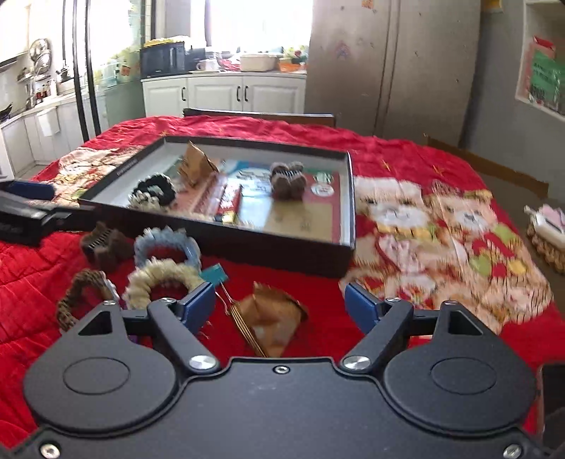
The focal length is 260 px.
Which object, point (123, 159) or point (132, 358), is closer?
point (132, 358)

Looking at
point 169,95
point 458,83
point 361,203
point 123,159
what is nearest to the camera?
point 361,203

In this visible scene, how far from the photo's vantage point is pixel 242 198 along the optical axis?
0.320 m

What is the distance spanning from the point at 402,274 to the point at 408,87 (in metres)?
1.262

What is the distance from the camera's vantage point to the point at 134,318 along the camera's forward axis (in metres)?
0.078

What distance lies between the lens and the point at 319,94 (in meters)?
1.248

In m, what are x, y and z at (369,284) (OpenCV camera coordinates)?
(0.080, 0.057, 0.225)

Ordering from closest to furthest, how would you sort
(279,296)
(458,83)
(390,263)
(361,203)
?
(279,296)
(390,263)
(361,203)
(458,83)

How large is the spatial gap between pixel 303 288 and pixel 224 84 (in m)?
1.797

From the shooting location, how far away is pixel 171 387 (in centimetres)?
4.4

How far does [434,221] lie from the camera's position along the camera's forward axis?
0.308 meters

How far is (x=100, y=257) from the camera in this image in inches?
8.07

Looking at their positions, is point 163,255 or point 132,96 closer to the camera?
point 163,255

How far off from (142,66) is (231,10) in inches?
34.27

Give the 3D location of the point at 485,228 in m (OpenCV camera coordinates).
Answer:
(0.297, 0.010, 0.297)

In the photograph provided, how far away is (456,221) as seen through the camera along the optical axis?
30.9cm

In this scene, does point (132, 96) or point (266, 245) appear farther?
point (132, 96)

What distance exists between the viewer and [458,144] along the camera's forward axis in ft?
4.004

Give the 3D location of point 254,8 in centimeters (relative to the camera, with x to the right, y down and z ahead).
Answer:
(-21.5, -173.6, 160.9)

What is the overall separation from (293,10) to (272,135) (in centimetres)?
180.8

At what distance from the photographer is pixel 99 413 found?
3.1cm

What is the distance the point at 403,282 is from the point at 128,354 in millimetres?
234

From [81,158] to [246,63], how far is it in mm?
1526
